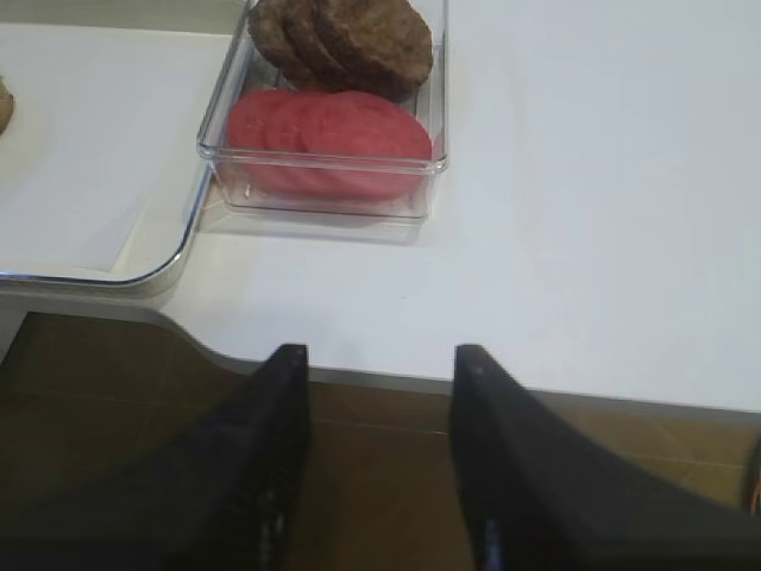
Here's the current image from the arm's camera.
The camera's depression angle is 57°.
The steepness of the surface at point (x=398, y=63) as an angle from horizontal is 28°.
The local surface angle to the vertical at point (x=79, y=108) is 90°.
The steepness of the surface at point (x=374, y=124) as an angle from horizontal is 15°.
